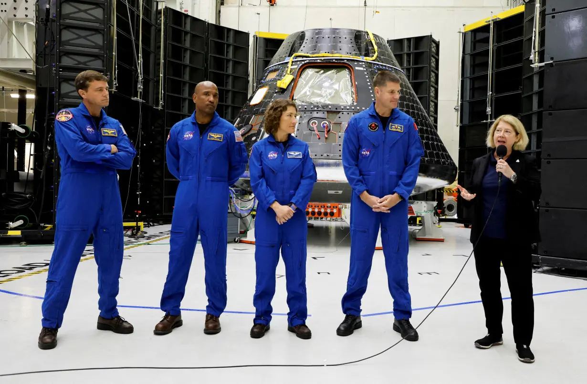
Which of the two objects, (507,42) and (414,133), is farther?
(507,42)

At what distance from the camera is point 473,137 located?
1087 cm

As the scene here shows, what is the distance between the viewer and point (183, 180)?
121 inches

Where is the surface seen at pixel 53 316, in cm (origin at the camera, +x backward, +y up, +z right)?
(-280, -78, -151)

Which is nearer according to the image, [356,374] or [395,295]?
[356,374]

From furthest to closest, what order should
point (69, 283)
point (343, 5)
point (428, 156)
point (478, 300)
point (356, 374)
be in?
1. point (343, 5)
2. point (428, 156)
3. point (478, 300)
4. point (69, 283)
5. point (356, 374)

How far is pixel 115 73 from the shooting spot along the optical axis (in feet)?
24.9

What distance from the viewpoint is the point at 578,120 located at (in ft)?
16.6

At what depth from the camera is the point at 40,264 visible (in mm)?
5391

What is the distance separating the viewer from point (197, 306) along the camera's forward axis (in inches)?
145

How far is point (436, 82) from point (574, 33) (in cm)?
651

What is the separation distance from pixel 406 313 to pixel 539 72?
20.2ft

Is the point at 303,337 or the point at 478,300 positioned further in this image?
the point at 478,300

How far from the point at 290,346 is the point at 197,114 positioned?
1681 mm

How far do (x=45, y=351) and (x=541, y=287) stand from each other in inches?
178

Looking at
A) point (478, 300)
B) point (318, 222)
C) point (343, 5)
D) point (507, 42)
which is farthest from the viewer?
point (343, 5)

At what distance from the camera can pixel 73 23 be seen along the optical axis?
23.0 ft

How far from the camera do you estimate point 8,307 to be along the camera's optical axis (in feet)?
11.4

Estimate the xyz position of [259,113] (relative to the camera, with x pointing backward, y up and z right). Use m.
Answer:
(-6.41, 1.14, -0.49)

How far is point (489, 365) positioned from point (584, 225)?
3323 mm

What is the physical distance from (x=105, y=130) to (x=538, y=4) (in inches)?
235

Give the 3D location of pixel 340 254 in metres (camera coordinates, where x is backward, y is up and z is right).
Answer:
(-6.51, -0.92, 0.69)

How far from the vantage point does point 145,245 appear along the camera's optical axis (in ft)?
23.4
